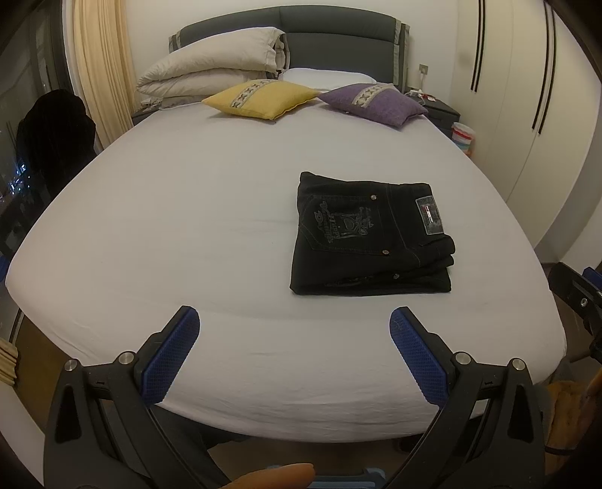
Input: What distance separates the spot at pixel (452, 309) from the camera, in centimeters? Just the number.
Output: 30.3
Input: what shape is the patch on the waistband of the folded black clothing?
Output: it's roughly rectangular.
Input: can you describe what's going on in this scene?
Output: a gripper is facing a big bed with a white sheet, and a folded piece of black denim clothing is lying on it. near the dark headboard there are yellow and purple cushions along with some stacked pale bedding. there are white wardrobe doors on the right and a cream curtain on the left.
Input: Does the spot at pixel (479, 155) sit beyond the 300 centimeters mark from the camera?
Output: No
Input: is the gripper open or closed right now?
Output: it's open
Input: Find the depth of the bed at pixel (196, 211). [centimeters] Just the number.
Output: 47.0
